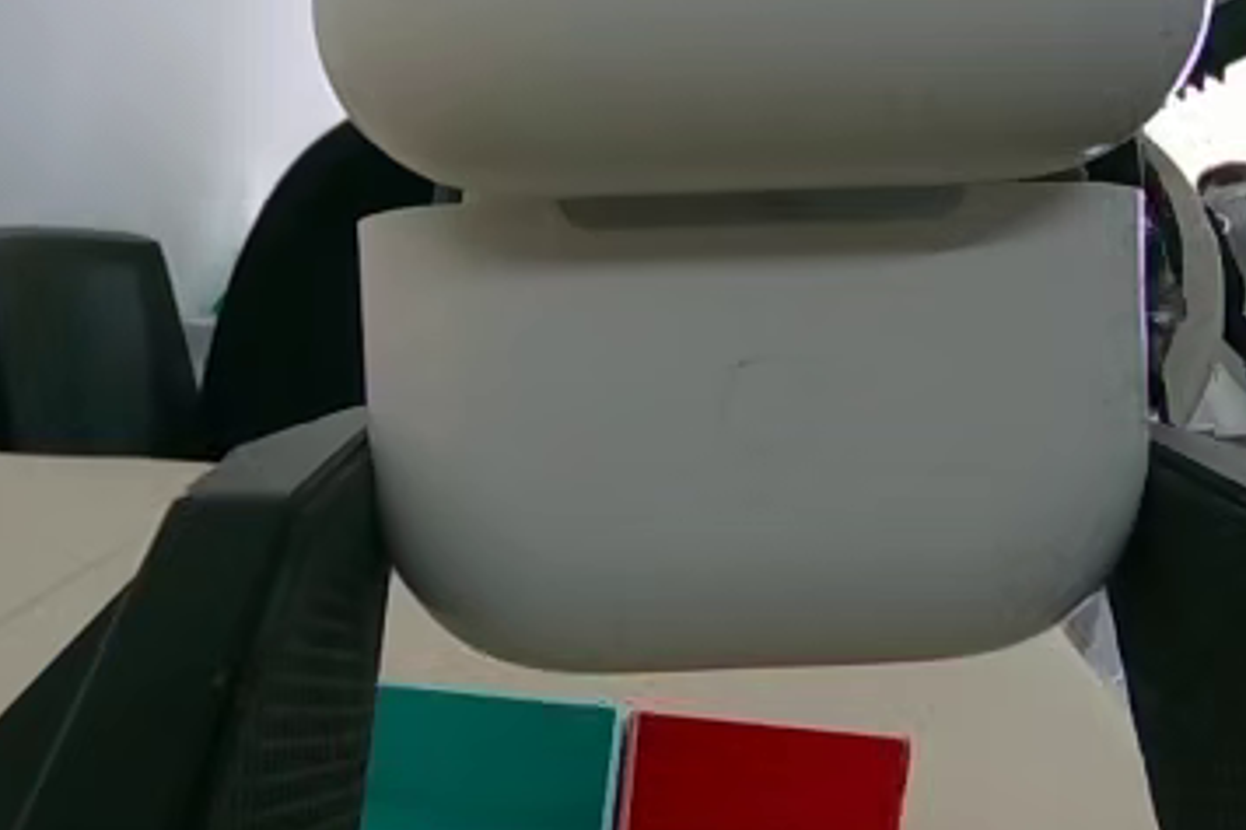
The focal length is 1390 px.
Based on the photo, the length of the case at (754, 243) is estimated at 49 millimeters.
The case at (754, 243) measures 29 millimeters across.
